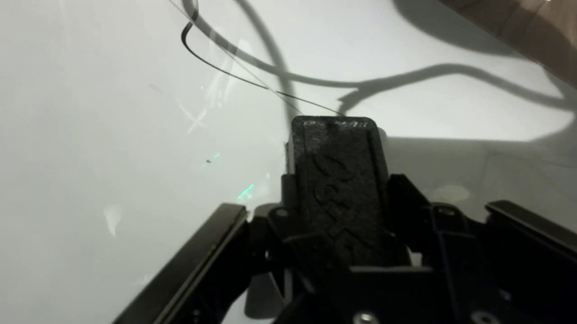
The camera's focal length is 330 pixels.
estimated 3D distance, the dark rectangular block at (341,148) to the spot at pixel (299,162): 25 millimeters
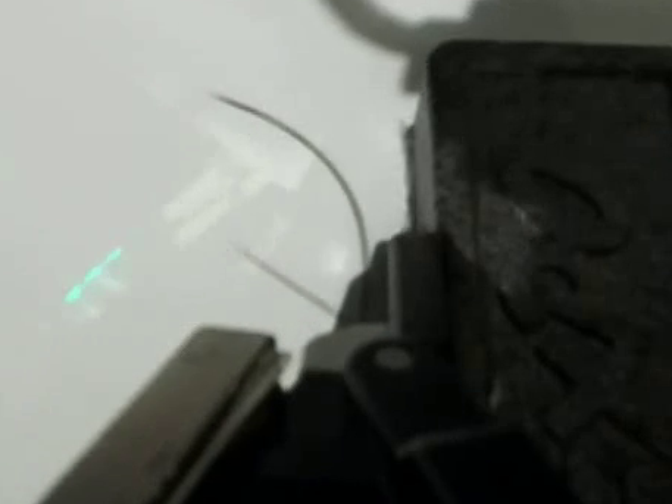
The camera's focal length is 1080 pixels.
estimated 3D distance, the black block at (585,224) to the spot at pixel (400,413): 64 millimeters
